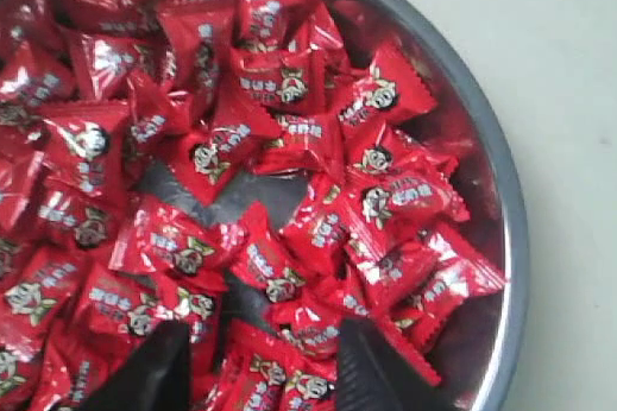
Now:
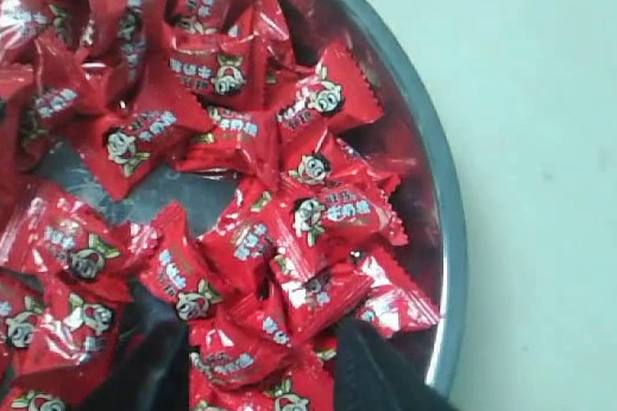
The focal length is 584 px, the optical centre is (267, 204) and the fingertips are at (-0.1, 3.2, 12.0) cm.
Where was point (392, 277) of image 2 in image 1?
[458, 250]
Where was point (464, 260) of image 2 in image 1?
[524, 229]
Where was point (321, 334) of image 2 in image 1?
[397, 305]
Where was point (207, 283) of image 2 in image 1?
[291, 269]
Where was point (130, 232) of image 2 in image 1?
[220, 231]
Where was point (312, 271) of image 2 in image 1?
[383, 251]
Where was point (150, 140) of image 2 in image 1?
[229, 151]
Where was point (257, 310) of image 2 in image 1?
[337, 289]
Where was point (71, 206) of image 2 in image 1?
[170, 214]
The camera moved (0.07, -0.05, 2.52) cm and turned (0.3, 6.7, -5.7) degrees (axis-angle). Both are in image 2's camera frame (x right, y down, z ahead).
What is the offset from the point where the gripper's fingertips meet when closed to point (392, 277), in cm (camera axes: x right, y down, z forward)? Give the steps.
Same point in image 1: (458, 250)
Lens distortion: small, but the parallax is too slight for a reliable depth
Depth ~ 18.2 cm
Right of the camera = (x - centre x) * depth / focal length = (392 - 267) * 18.2 / 584 = 3.9 cm
Down from the camera = (y - centre y) * depth / focal length = (277 - 204) * 18.2 / 584 = 2.3 cm
From the fingertips = (right, down, depth) - fingertips = (3.9, 2.3, 18.2) - (-0.1, 3.2, 12.0) = (4.0, -0.9, 6.2) cm
Between the fingers? no
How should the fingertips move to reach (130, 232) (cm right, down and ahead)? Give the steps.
Same point in image 1: (220, 231)
Lens distortion: small
With the camera's turn undone = (220, 231) rotated by (-0.3, -6.7, 5.7) degrees = (148, 226)
Shift in x = 148 - 130 = 18 px
Pixels from centre = 148 - 267 = -119 px
Depth = (focal length * move right - pixels from centre * move ahead) / shift = (584 * 0.07 - (-119) * 2.52) / 18 = (40.88 - (-299.88)) / 18 = 340.76 / 18 = 18.9 cm
Right of the camera = (x - centre x) * depth / focal length = (130 - 267) * 18.9 / 584 = -4.4 cm
Down from the camera = (y - centre y) * depth / focal length = (232 - 204) * 18.9 / 584 = 0.9 cm
From the fingertips = (right, down, depth) - fingertips = (-4.4, 0.9, 18.9) - (-0.1, 3.2, 12.0) = (-4.3, -2.3, 6.9) cm
Between the fingers? no
